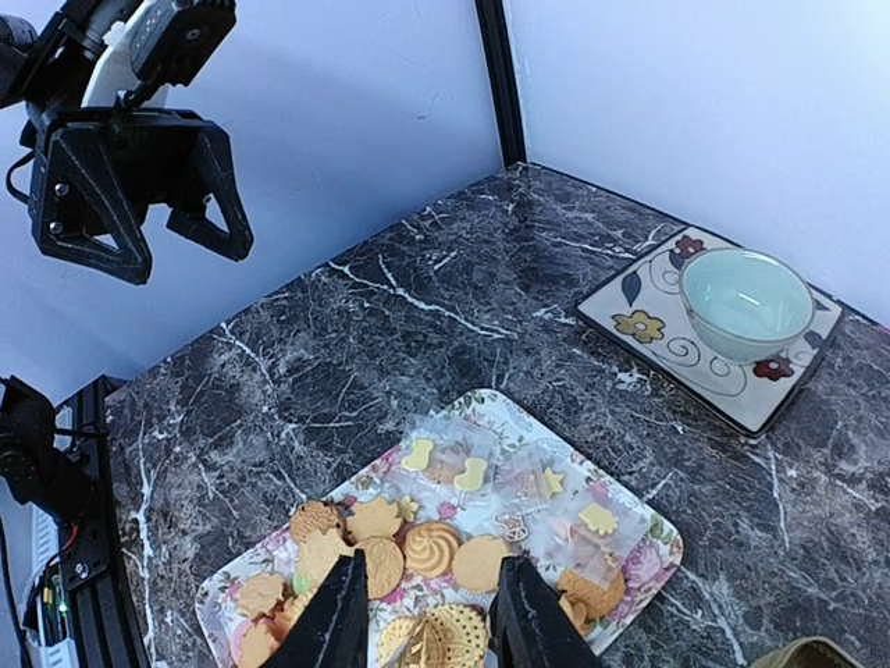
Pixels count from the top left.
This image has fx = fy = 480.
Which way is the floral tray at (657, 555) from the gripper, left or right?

right

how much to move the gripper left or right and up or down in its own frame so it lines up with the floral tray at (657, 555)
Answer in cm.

14.5 right, 15.6 down

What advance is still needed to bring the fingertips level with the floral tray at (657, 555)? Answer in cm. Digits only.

11.4

